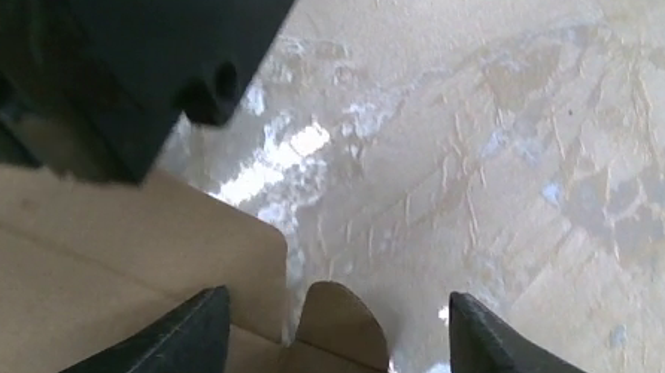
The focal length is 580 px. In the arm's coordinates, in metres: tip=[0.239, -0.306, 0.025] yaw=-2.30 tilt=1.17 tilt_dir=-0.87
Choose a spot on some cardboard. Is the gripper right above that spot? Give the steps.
Cardboard: at (20, 272)
Spot straight below the gripper: (320, 313)
Gap right in the image: about -0.075 m
Gap up in the image: about 0.006 m
Image right, in the arm's axes = (cos(yaw), sin(yaw)) = (cos(-2.30), sin(-2.30)) = (-0.666, -0.746)
Image up, in the arm's axes = (-sin(yaw), cos(yaw)) = (0.746, -0.666)
Move = gap right * image right + gap up * image up = -0.075 * (-0.666, -0.746) + 0.006 * (0.746, -0.666) = (0.054, 0.052) m
Goal = tip + move = (0.239, -0.306) + (0.054, 0.052) = (0.293, -0.254) m
Length of the move = sqrt(0.054^2 + 0.052^2) = 0.075 m
Lined up (within 0.02 m)? 0.075 >= 0.02, so no
